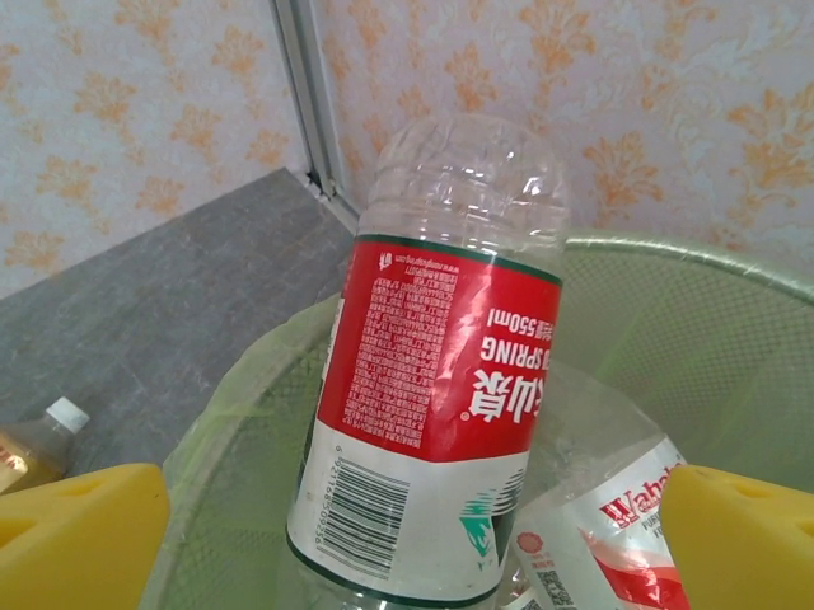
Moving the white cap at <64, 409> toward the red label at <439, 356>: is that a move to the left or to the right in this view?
right

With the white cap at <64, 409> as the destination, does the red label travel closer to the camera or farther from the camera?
farther

